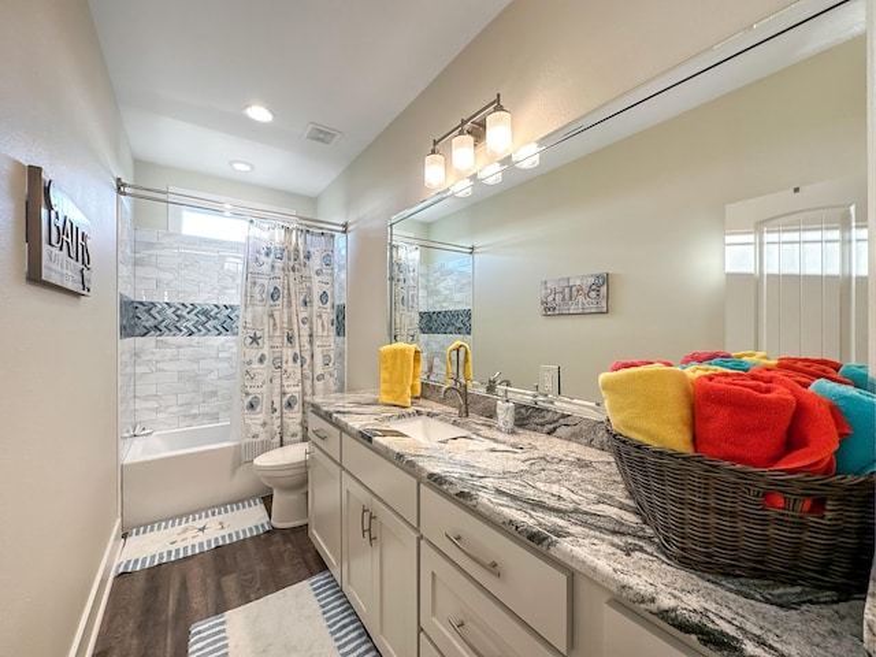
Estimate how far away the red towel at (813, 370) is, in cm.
69.2
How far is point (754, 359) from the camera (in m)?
0.827
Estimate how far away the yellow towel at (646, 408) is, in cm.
64.0
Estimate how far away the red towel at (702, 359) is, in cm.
89.4
